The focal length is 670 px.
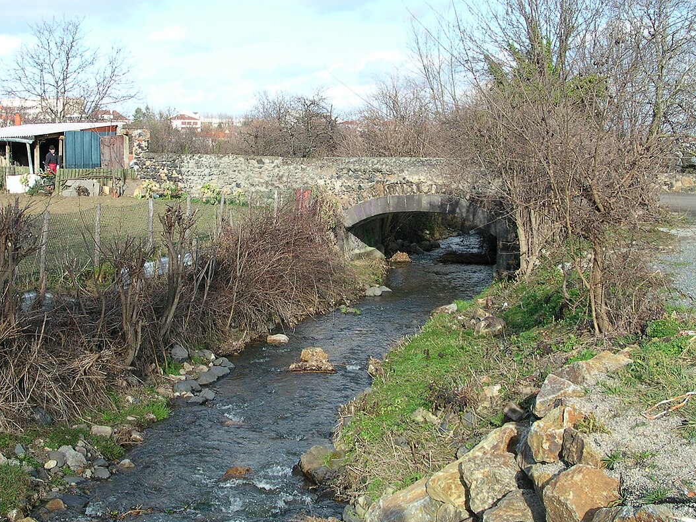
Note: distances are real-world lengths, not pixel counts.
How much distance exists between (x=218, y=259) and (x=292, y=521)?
6250mm

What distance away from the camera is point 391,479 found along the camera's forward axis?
612cm

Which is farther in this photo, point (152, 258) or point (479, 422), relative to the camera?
point (152, 258)

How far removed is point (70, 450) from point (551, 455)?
16.2 feet

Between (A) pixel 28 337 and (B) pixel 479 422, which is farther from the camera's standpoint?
(A) pixel 28 337

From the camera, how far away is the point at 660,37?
14.7 meters

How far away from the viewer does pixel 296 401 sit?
8856 millimetres

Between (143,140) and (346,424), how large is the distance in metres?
16.7

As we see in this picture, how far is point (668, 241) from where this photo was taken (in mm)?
12082

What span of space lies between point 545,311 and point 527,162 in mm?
2375

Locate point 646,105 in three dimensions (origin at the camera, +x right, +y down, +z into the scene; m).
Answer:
(5.51, -2.87, 12.32)

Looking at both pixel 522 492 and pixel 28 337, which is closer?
pixel 522 492

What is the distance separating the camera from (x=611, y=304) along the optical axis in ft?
23.4

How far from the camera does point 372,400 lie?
7.87 meters

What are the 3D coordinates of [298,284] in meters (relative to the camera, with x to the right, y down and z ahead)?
(-0.98, 0.48, 13.35)

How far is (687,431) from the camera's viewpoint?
14.4ft

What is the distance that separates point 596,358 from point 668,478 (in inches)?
83.5

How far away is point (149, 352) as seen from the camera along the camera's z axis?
933 centimetres

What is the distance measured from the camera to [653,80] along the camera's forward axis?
14.0m

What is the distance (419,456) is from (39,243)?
19.6ft

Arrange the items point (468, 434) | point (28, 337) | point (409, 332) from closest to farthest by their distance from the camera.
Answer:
point (468, 434) < point (28, 337) < point (409, 332)

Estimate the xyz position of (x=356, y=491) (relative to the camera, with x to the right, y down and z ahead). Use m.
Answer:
(0.08, 2.15, 6.23)

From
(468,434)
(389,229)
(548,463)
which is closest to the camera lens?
(548,463)
